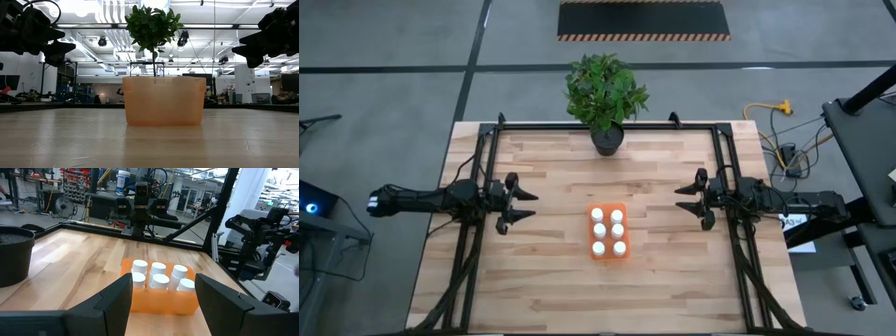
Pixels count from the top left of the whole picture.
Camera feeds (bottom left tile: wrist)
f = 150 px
the plant pot at (14, 259) horizontal side vs hand: left
fingertip distance (the pill bottles at (158, 267)) (cm): 27.1
